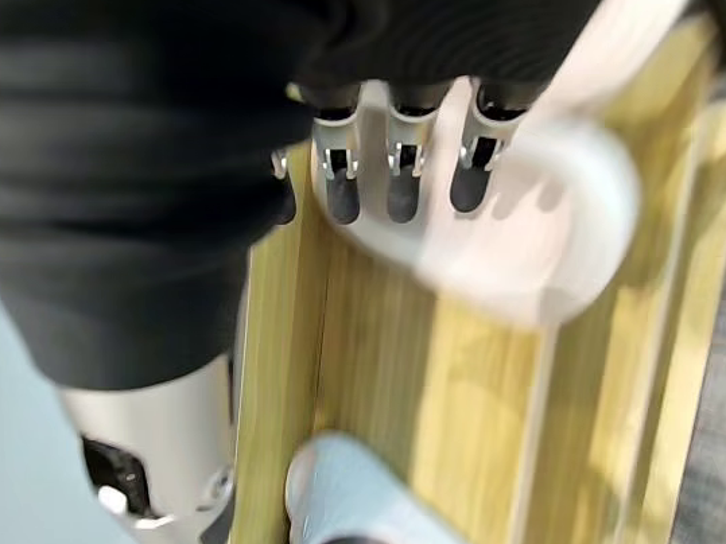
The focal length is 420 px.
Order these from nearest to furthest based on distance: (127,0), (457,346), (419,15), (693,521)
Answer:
(127,0)
(419,15)
(457,346)
(693,521)

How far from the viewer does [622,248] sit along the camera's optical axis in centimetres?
19.6

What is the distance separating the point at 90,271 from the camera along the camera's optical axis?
4.9cm

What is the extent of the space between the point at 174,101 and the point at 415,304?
0.306 meters

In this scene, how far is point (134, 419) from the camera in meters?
0.060

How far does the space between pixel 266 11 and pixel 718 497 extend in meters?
0.730

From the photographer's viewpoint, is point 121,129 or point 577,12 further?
point 577,12

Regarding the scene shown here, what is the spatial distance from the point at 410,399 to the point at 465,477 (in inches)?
2.65

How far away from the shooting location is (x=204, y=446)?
0.224 ft

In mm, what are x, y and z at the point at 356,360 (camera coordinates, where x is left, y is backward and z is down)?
(6, -367, 77)

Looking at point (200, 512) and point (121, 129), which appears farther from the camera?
point (200, 512)

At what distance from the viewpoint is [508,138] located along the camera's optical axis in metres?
0.143

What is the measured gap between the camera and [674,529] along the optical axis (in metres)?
0.561

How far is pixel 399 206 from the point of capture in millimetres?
183

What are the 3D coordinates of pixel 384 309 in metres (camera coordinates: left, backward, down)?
(-0.017, -0.355, 0.031)

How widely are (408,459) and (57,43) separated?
1.121 ft

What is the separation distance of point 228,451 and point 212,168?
53mm

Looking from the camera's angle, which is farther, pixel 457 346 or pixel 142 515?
pixel 457 346

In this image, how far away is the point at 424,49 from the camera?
0.069m

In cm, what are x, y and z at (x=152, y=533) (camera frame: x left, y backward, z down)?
(3.9, -7.3, 4.9)

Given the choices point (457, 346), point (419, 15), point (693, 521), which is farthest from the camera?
point (693, 521)

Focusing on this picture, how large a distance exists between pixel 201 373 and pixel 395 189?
0.435 ft

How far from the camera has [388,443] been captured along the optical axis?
34.2 cm
